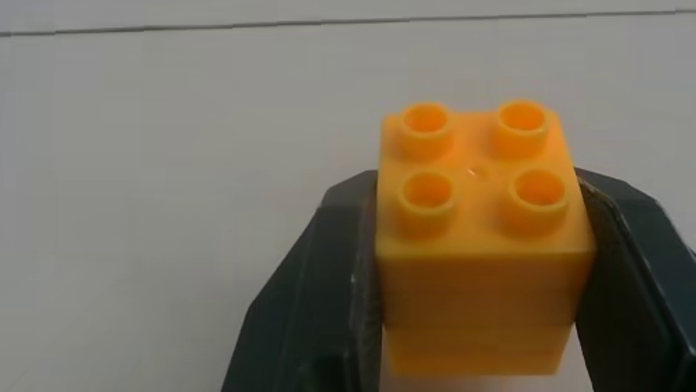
What's the actual width across the orange cube in millimetres? Tell me briefly.

Just about 30 mm.

What depth does the camera see the orange cube at in millimetres? Tell me briefly.

77 mm, roughly.

how long is the orange cube
(in millimetres) Tell me briefly.

44 mm or so.

